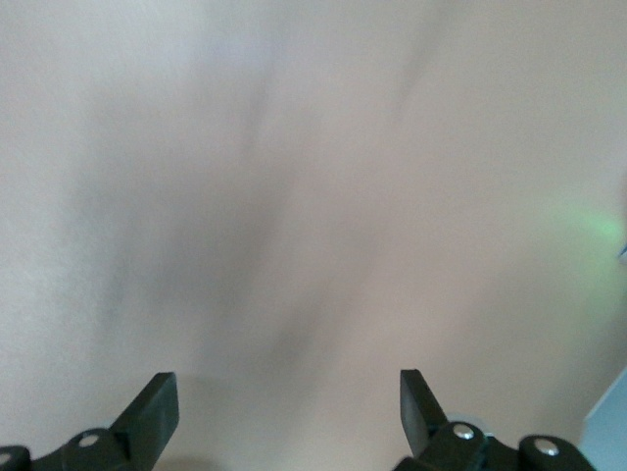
Estimate the real-world distance between the spot at pixel (308, 30) and the spot at pixel (205, 354). A rough figure will do. Tell me briefly.
=> Around 0.24 m, point to point.
distance from camera to the spot at pixel (245, 18)? A rough figure will do. Answer in a sentence.
=> It's roughly 0.21 m from the lens.
Measure how much further back the spot at pixel (554, 361) is relative to the spot at pixel (335, 367). A rough figure will do. Tell me briefly.
=> 0.11 m, approximately.
Could you estimate how far the spot at pixel (308, 30) is from the camera? A rough figure will do. Tell me briefly.
=> 0.23 m, roughly.
